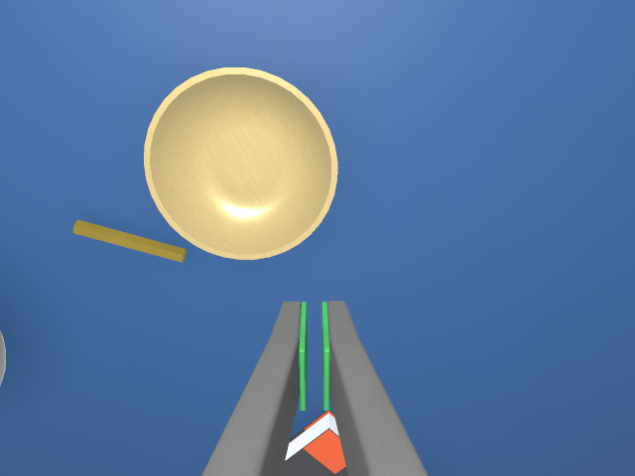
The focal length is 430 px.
The estimated depth of the bowl @ [240, 163] from the camera is 9.3 in.
The segment joining the bowl @ [240, 163] and the spot at pixel [173, 430] has a length of 7.8 in.
The distance from the camera to the spot at pixel [120, 119] comes out to 9.1 in.
Looking through the camera, the spot at pixel [359, 322] is about 10.8 in away.
By my estimate, the spot at pixel [173, 430] is 12.0 in from the camera.
The distance between the lens and the spot at pixel [574, 77] is 8.8 in.
Looking through the camera, the spot at pixel [165, 460] is about 12.4 in away.
